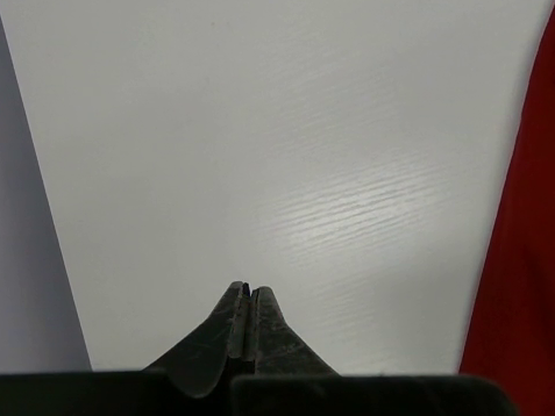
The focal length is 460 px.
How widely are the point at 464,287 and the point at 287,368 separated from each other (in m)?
0.236

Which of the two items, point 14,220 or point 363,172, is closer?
point 363,172

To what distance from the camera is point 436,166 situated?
0.957ft

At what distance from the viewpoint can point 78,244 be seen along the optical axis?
37.1cm

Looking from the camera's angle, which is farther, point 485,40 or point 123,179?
point 123,179

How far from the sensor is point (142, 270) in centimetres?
35.2

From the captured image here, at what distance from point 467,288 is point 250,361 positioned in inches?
9.31

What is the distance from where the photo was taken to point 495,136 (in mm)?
283

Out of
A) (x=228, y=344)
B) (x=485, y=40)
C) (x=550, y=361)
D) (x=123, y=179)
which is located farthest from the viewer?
(x=123, y=179)

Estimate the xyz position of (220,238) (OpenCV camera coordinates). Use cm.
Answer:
(-4.2, 2.3, 33.4)

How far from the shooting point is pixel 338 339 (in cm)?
30.5

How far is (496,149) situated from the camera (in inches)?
11.10

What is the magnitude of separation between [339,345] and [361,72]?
0.184 metres

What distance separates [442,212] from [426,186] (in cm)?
1.9

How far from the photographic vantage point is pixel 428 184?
29.3 centimetres

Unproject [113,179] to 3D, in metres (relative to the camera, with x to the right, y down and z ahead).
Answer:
(-0.131, -0.022, 0.364)

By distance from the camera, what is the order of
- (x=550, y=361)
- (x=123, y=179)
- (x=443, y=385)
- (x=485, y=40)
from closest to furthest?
(x=443, y=385) < (x=550, y=361) < (x=485, y=40) < (x=123, y=179)

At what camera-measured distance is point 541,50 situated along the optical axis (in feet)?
0.904

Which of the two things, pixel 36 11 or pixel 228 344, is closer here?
pixel 228 344

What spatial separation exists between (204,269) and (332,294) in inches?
3.84

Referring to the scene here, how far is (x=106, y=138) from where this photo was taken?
0.367m

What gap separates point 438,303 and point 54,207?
12.21 inches

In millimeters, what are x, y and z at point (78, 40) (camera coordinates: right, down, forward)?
(-163, -137, 380)
